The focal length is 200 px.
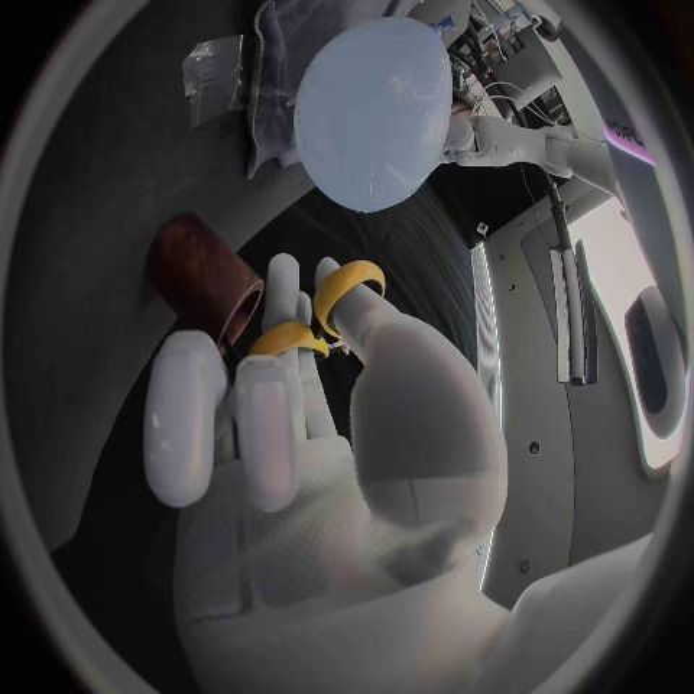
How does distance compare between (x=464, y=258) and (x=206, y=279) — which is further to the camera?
(x=464, y=258)

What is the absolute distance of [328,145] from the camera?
14.7cm

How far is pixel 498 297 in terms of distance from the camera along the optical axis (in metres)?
1.592

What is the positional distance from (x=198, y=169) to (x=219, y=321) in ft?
0.416

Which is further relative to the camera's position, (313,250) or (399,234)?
(399,234)

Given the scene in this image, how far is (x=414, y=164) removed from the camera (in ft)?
0.510

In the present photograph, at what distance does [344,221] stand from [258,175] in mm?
786

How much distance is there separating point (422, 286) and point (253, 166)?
123.1 cm

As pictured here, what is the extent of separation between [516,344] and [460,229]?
60.86 inches

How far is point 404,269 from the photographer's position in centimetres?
113.7

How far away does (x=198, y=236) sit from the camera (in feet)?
0.486

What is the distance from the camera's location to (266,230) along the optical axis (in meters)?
0.672

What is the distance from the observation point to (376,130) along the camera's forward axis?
5.02 inches

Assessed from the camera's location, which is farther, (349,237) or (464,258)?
(464,258)

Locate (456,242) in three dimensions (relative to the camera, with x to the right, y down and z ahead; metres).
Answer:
(1.330, -0.972, 1.918)

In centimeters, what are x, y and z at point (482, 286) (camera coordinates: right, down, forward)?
(155.0, -52.5, 178.8)

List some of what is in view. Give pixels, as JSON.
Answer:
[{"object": "handles", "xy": [327, 302]}, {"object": "balloon", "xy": [373, 117]}]

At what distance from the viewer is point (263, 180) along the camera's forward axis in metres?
0.246
